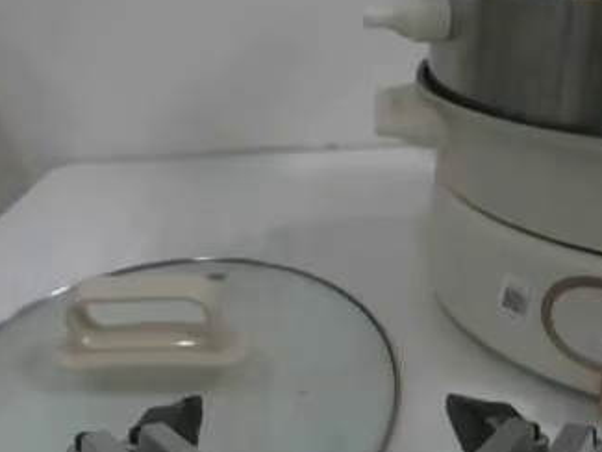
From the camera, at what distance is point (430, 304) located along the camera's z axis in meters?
0.42

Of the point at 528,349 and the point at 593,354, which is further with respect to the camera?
the point at 528,349

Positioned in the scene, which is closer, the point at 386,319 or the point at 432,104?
the point at 432,104

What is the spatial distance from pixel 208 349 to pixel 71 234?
278mm

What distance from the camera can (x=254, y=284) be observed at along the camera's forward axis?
17.65 inches

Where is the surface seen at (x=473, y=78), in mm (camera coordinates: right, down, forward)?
(86, -73, 311)

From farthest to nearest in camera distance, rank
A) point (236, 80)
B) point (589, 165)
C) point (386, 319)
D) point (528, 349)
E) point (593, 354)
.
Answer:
1. point (236, 80)
2. point (386, 319)
3. point (528, 349)
4. point (593, 354)
5. point (589, 165)

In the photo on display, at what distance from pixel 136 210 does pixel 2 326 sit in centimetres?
19.9

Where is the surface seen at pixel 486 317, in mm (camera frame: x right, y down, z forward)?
(107, 53, 351)

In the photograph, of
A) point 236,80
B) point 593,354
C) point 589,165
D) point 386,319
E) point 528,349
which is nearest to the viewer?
point 589,165

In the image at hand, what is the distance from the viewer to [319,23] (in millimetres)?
659

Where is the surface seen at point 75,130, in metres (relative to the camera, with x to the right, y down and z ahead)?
(-0.266, -0.111, 0.721)

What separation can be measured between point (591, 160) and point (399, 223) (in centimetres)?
26.9

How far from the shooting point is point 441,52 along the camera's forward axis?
1.119 feet

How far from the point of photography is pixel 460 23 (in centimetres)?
31.1

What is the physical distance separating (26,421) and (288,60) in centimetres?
46.9

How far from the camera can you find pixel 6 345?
1.321ft

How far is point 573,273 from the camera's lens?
0.971 feet

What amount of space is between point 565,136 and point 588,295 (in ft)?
0.27

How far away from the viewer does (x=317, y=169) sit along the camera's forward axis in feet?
2.17

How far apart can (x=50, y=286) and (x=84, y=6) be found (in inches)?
13.41

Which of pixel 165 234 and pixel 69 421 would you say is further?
pixel 165 234

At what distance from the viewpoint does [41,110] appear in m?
0.71
